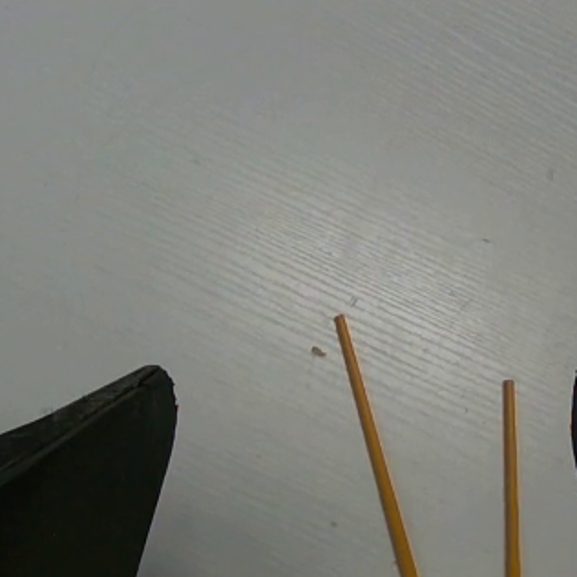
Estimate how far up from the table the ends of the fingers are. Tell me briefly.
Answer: The drop is 19.0 centimeters.
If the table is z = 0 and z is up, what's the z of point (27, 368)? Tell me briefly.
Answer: Its height is 0.0 centimeters.
